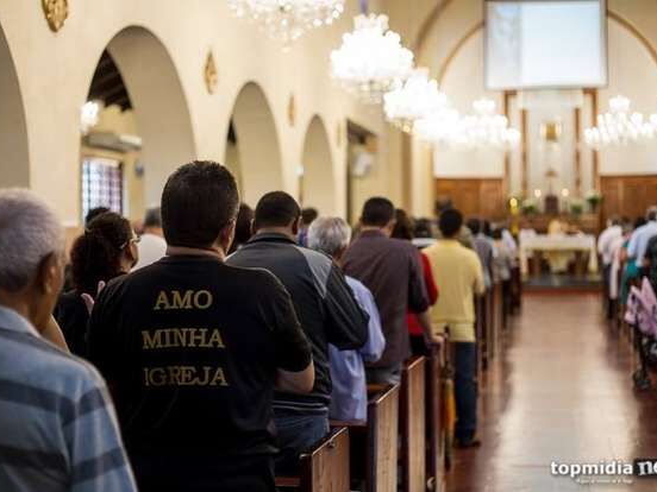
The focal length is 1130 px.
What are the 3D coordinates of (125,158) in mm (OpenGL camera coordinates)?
(-3625, 1563, -20160)

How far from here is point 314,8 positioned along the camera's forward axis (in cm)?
1000

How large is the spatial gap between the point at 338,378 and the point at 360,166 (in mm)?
16182

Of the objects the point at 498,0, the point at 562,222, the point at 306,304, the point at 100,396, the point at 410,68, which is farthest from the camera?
the point at 562,222

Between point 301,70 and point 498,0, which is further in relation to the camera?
point 498,0

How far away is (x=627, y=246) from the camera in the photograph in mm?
15508

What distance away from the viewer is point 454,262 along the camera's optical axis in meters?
8.69

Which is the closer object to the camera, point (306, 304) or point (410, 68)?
point (306, 304)

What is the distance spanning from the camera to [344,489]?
14.2ft

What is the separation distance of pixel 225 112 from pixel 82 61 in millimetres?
3780

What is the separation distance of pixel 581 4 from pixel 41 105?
45.8ft

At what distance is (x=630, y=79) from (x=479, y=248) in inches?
646

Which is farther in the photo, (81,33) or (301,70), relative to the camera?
(301,70)

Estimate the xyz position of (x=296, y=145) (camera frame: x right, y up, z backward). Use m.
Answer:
(-0.43, 1.37, -15.40)

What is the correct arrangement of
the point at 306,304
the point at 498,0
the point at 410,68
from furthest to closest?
1. the point at 498,0
2. the point at 410,68
3. the point at 306,304

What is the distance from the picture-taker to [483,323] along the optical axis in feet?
42.2

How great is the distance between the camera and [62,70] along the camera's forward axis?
7960 mm

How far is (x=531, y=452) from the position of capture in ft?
27.5

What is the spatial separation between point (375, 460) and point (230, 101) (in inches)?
310

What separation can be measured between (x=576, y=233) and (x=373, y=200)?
22153 mm

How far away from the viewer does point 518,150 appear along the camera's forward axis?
102ft

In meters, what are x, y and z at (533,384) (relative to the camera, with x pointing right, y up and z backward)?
(2.17, -1.46, -11.86)

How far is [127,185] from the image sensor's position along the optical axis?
2025 centimetres
